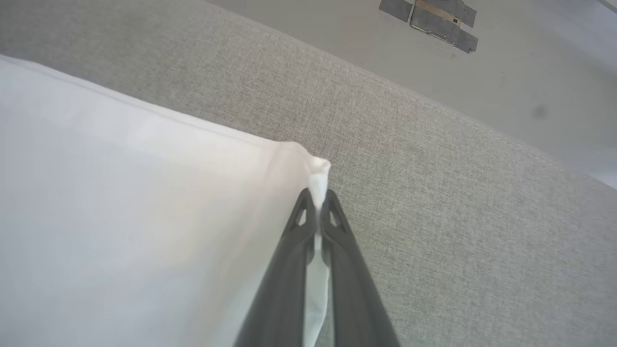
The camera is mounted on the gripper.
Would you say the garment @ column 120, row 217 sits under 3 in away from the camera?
no

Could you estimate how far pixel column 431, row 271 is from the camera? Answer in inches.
4.8 in

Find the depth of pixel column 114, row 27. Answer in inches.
4.8 in

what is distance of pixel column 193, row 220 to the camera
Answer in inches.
4.2 in

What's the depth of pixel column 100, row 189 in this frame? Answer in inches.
4.1 in

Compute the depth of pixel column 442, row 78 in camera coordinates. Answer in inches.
19.5 in

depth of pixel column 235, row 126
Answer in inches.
4.8 in

